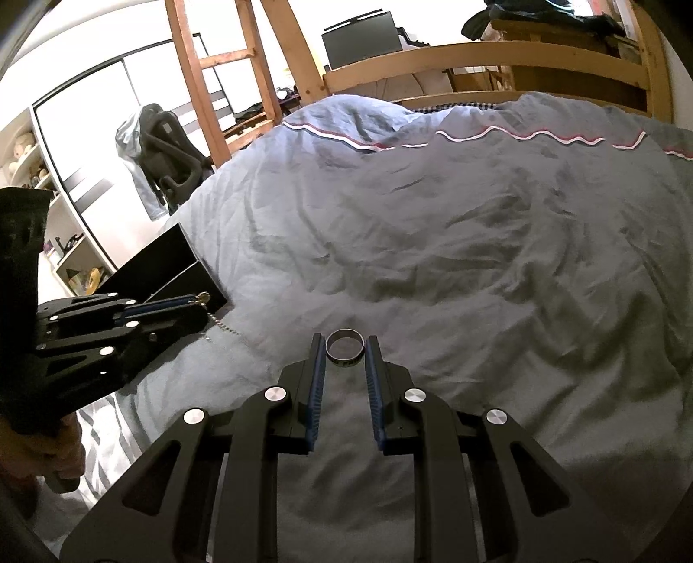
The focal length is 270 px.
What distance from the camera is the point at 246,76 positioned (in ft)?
5.95

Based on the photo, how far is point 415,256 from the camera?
0.659 feet

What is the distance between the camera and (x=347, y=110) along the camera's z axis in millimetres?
449

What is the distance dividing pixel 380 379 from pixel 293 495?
0.308 ft

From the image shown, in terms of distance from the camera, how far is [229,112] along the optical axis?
2112 mm

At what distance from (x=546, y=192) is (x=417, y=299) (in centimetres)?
14.9

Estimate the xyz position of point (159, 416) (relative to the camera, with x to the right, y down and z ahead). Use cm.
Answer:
(-16.0, 11.7, 16.5)

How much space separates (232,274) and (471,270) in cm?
25.1

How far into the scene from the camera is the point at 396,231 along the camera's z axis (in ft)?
0.75

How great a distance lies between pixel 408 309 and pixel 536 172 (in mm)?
187

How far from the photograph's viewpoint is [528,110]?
296 mm

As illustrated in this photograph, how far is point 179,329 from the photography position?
0.13 metres

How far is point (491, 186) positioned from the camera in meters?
0.21

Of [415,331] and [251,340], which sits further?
[251,340]

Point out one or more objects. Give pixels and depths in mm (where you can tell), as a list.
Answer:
- silver ring (344, 351)
- box (159, 263): 296 mm
- chain (225, 328)
- office chair (159, 147): 1004 mm

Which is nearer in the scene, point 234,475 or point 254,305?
point 234,475

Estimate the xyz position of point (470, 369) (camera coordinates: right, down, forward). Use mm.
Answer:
(65, 47, 126)

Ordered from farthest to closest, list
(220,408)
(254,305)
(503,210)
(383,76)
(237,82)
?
1. (237,82)
2. (383,76)
3. (254,305)
4. (503,210)
5. (220,408)
